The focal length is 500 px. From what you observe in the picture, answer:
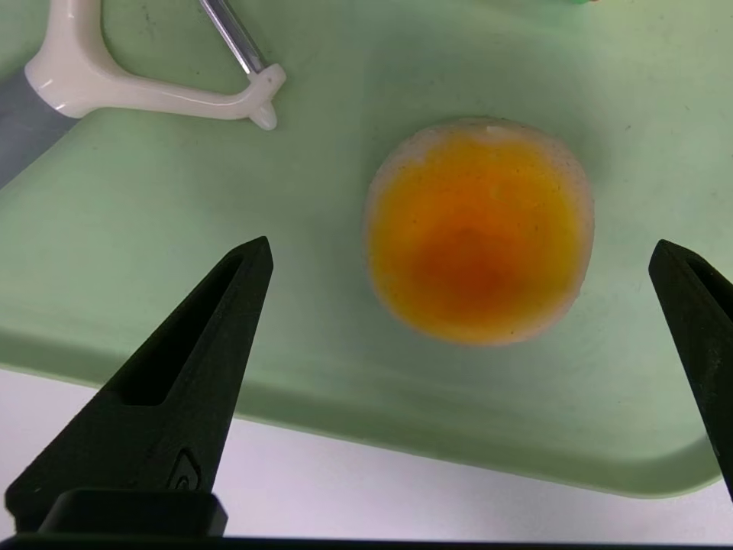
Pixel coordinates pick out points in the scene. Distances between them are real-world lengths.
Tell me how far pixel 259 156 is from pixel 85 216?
0.064m

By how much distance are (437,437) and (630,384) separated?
74 mm

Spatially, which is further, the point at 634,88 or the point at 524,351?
the point at 524,351

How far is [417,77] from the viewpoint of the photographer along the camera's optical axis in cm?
14.0

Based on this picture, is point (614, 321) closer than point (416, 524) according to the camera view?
Yes

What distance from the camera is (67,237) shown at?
176mm

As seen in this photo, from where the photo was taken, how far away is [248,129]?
0.500 ft

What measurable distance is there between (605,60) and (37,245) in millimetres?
190

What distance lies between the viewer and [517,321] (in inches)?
5.09

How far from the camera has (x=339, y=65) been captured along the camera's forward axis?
0.465 ft

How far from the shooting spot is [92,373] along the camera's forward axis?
0.192m

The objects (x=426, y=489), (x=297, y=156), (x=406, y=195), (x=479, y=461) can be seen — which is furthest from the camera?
(x=426, y=489)

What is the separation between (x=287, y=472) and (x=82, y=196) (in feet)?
0.425

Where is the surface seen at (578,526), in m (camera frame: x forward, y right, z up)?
(0.204, 0.092, -0.109)

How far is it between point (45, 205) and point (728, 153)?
21.4 cm

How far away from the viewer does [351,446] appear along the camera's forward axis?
7.90 inches

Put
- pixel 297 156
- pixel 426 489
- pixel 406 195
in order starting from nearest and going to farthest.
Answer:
pixel 406 195, pixel 297 156, pixel 426 489

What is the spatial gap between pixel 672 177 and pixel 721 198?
0.018m

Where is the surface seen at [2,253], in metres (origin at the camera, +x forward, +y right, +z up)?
(0.182, -0.124, 0.007)

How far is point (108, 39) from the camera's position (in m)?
0.147

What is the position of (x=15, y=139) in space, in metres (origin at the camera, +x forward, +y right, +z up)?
(0.147, -0.097, 0.038)

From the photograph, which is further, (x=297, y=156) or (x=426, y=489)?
(x=426, y=489)

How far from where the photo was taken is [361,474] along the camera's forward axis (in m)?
0.206
